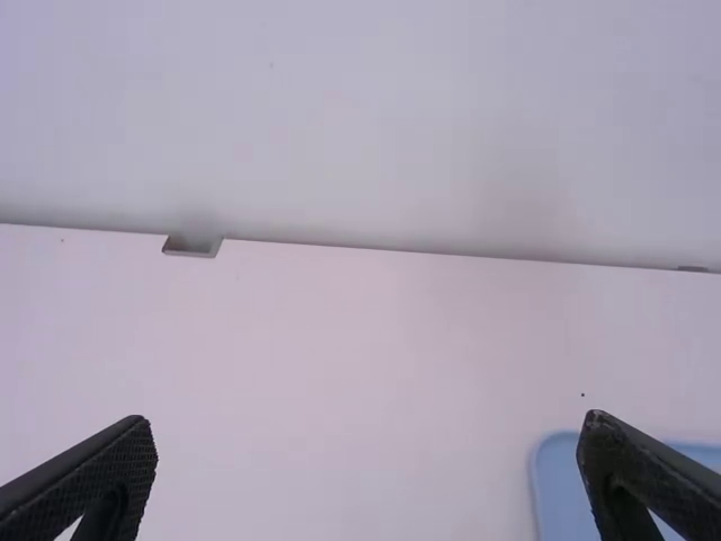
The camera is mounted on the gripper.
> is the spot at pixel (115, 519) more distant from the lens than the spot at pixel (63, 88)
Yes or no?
no
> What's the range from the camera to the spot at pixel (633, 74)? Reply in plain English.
From the viewpoint of this photo, the spot at pixel (633, 74) is 36.2 centimetres away.
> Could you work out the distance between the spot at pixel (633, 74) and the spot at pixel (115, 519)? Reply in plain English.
The straight-line distance between the spot at pixel (633, 74) and the spot at pixel (115, 519) is 44.4 centimetres.
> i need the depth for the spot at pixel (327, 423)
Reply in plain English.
From the viewpoint of this photo, the spot at pixel (327, 423) is 37.3 centimetres away.
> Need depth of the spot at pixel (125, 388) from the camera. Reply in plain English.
From where the picture was taken, the spot at pixel (125, 388) is about 39.3 centimetres away.
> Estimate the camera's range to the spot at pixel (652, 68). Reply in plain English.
The depth of the spot at pixel (652, 68) is 35.7 centimetres.
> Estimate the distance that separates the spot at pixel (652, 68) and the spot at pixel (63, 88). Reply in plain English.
The 3D distance between the spot at pixel (652, 68) and the spot at pixel (63, 88) comes to 52.8 centimetres.
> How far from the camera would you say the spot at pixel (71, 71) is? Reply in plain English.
As far as I can tell, the spot at pixel (71, 71) is 40.6 centimetres from the camera.
